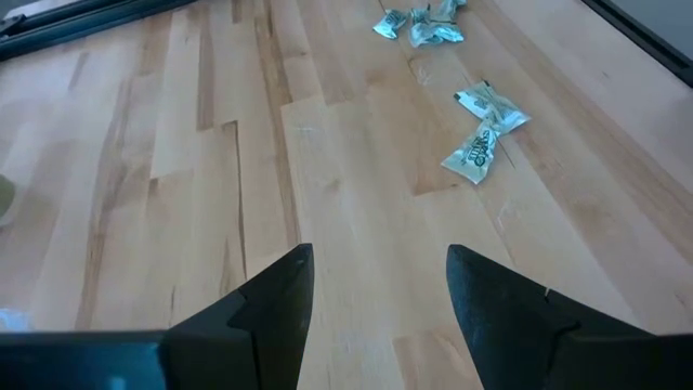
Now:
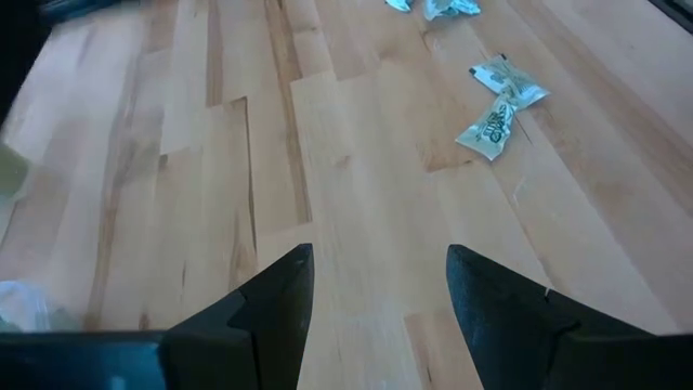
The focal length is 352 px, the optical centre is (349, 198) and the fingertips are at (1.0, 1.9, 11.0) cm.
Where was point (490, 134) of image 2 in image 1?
[474, 158]
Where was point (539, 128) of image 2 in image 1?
[522, 152]
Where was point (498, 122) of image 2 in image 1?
[482, 147]
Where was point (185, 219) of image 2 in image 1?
[175, 243]
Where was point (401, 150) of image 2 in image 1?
[388, 173]
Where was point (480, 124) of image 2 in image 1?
[464, 148]
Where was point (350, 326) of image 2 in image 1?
[339, 350]
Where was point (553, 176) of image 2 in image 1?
[536, 198]
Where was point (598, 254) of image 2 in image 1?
[579, 274]
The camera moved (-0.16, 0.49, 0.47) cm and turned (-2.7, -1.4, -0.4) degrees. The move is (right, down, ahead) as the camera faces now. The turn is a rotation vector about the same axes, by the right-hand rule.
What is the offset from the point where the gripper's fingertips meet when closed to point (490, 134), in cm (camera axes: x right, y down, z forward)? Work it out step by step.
In image 1: (474, 158)
Lens distortion: small
Without the rotation = (474, 158) rotated by (2.7, 1.4, 0.4) degrees = (485, 142)
Parallax in y = 142 − 134 = 8 px, too small to triangulate
Depth by eye ≈ 25.2 cm
Right of the camera = (x − centre x) × depth / focal length = (490 − 349) × 25.2 / 352 = 10.1 cm
Down from the camera = (y − centre y) × depth / focal length = (134 − 198) × 25.2 / 352 = -4.6 cm
From the fingertips = (right, down, depth) − fingertips = (10.1, -4.6, 25.2) − (1.0, 1.9, 11.0) = (9.1, -6.5, 14.2) cm
Between the fingers? no
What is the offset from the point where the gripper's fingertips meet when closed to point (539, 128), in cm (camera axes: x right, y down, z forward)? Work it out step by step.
In image 1: (522, 152)
Lens distortion: small
Without the rotation = (522, 152) rotated by (2.7, 1.4, 0.4) degrees = (535, 136)
Parallax in y = 136 − 128 = 8 px, too small to triangulate
Depth by eye ≈ 25.3 cm
Right of the camera ≈ 13.8 cm
Down from the camera ≈ -5.1 cm
From the fingertips = (right, down, depth) − fingertips = (13.8, -5.1, 25.3) − (1.0, 1.9, 11.0) = (12.8, -7.0, 14.3) cm
Between the fingers? no
